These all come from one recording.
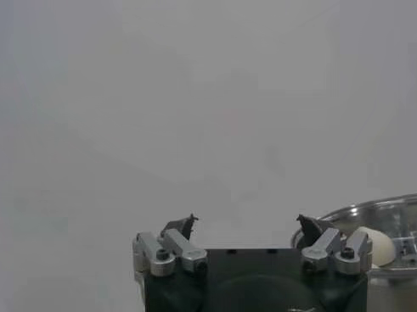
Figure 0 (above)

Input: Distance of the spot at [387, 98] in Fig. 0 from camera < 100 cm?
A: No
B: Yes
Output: B
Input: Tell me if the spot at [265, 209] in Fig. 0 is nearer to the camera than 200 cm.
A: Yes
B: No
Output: A
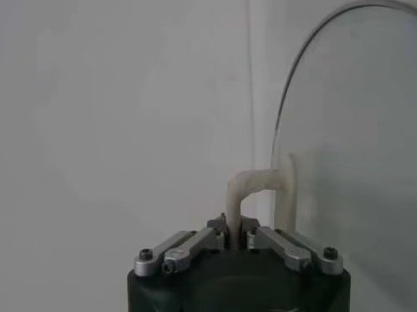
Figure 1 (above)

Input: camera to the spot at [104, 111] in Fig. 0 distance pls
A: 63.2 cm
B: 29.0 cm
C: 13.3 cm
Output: A
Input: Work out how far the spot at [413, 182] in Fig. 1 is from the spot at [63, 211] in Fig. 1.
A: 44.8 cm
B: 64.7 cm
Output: A
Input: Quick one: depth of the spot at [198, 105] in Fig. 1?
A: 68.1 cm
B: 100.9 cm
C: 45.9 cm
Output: C
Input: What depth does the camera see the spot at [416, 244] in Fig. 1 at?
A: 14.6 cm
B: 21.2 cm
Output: A
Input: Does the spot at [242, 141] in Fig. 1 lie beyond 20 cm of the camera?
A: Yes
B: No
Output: A
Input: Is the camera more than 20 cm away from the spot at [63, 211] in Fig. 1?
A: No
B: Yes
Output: B
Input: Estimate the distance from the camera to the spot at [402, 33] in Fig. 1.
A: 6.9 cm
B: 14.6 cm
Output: B
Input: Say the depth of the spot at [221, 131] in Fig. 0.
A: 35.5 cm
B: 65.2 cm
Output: B
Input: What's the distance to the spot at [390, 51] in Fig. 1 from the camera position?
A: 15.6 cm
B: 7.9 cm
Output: A
